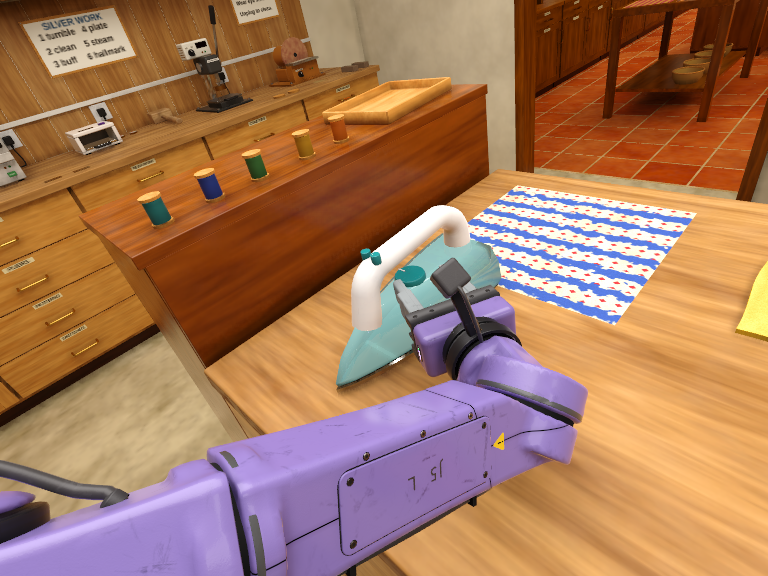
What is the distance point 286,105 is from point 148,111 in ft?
2.719

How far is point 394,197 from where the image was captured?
31.75 inches

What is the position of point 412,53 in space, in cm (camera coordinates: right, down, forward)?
(20.4, -167.8, 303.1)

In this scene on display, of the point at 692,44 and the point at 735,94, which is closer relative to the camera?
the point at 735,94

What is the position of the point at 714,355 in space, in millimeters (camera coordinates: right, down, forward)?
(358, 73, 459)

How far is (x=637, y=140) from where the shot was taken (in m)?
3.145

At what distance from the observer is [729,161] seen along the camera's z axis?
262.2 cm

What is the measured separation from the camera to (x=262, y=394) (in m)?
0.539

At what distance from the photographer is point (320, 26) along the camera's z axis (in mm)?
3025

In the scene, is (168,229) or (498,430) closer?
(498,430)

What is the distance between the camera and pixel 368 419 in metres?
0.242

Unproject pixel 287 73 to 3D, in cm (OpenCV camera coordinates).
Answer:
(-61.1, -135.8, 268.2)

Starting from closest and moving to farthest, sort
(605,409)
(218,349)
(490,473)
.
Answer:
(490,473), (605,409), (218,349)

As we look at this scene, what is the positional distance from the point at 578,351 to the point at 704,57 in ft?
14.279

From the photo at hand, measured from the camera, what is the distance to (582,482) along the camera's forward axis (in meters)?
0.377

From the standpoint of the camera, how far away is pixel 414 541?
364 millimetres

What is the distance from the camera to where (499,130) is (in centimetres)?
287.1

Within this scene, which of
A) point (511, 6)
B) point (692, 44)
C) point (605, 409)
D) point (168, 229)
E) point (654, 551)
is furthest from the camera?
point (692, 44)

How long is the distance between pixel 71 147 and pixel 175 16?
3.065 feet

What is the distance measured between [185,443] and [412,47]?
2.852m

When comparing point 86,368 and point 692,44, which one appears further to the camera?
point 692,44

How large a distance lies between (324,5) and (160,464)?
304.2cm

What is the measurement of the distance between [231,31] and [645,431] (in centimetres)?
305.0
